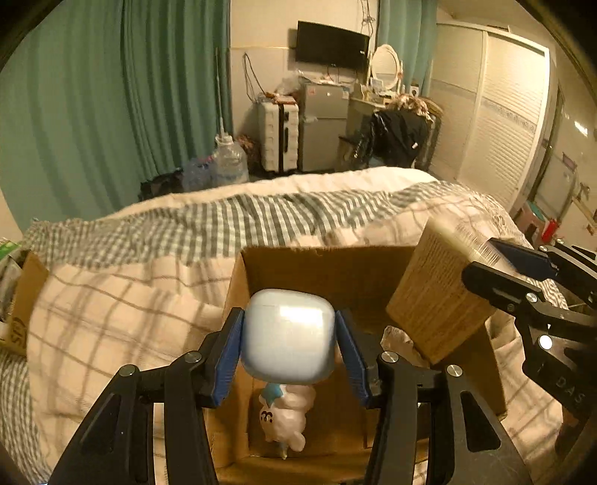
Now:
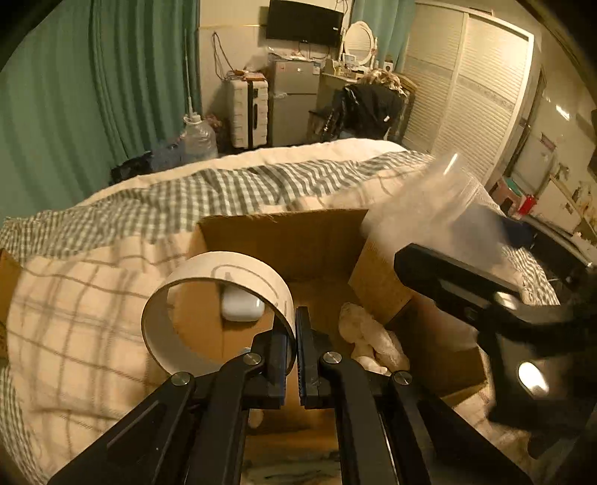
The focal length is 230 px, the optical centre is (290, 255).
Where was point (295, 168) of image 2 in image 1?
[330, 198]
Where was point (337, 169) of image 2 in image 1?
[371, 200]
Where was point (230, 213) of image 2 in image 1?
[266, 240]
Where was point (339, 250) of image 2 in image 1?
[374, 284]
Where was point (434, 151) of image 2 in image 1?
[461, 177]
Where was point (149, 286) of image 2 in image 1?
[184, 308]
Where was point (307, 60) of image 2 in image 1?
[336, 84]
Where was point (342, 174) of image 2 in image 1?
[376, 205]
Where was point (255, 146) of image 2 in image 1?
[285, 169]
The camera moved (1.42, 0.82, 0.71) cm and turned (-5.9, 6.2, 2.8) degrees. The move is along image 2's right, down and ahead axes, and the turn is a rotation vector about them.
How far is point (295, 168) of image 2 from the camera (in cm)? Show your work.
In image 1: (330, 198)
Lens distortion: small
With the camera's turn undone = (330, 198) rotated by (5.9, -6.2, -2.8) degrees = (302, 172)
Disparity in x = 302 - 295 = 7 px, too small to triangulate
Estimated depth ≈ 42.4 cm
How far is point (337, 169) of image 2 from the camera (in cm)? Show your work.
In image 1: (371, 200)
Lens distortion: small
With the camera's turn undone = (371, 200) rotated by (5.9, -6.2, -2.8) degrees = (343, 173)
Disparity in x = 343 - 337 = 6 px, too small to triangulate
Estimated depth ≈ 40.2 cm
